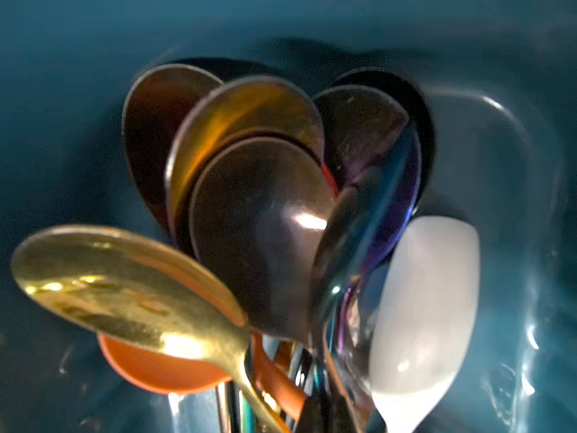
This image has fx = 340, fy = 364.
What's the distance to the surface at column 40, row 2 from the camera position? In cm, please. Roughly is fine.
The surface at column 40, row 2 appears at a camera distance of 6 centimeters.
The surface at column 54, row 100 to the surface at column 211, row 160, how far? In cm, please. Roughly is fine.
The surface at column 54, row 100 and the surface at column 211, row 160 sit about 3 centimeters from each other.
Please compute the straight-line distance between the surface at column 40, row 2 and the surface at column 519, row 362. In cm, please. Roughly is fine.
The surface at column 40, row 2 and the surface at column 519, row 362 sit about 16 centimeters from each other.
Where along the depth axis is the surface at column 547, row 337, counting from the camera? In cm, please. Roughly is fine.
The range from the camera to the surface at column 547, row 337 is 11 centimeters.
Depth to the surface at column 211, row 160, please. In cm, please. Roughly is fine.
In this image, the depth of the surface at column 211, row 160 is roughly 7 centimeters.
